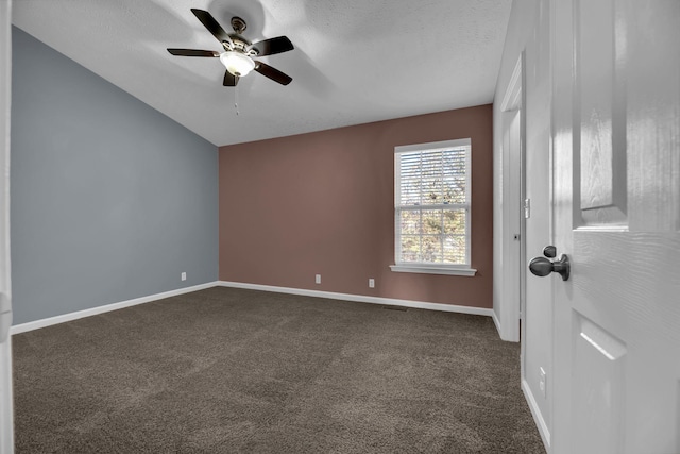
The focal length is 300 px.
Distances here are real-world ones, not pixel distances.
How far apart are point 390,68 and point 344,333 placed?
2.66m

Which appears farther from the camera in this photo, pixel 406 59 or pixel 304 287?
pixel 304 287

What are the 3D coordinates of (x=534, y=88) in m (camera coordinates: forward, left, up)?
(1.65, -1.06, 0.75)

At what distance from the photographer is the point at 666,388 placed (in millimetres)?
377

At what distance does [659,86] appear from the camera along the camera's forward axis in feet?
1.30

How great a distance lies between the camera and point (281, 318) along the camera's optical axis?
11.6ft

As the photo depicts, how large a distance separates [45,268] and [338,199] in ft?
11.5

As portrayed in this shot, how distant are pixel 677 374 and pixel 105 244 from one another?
192 inches

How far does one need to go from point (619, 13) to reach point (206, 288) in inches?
219

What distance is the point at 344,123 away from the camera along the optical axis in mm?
4281

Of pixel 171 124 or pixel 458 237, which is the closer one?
pixel 458 237

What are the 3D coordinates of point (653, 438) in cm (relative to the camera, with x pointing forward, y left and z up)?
(40, -41, -28)

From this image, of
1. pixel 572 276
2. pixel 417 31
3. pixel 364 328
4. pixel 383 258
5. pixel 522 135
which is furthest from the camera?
pixel 383 258

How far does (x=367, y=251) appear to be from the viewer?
4.25 m

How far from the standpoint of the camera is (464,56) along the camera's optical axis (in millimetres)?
2754

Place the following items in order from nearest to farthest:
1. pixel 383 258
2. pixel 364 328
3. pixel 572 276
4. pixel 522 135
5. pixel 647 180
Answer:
pixel 647 180 → pixel 572 276 → pixel 522 135 → pixel 364 328 → pixel 383 258

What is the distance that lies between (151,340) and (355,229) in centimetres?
268

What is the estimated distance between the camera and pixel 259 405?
1.80 meters

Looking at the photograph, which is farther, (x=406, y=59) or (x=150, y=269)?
(x=150, y=269)

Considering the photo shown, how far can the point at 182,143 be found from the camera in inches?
190

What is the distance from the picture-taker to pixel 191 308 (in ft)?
12.9

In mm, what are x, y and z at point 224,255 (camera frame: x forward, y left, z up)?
(5391, 2038, -507)

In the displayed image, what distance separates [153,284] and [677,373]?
5.13 metres
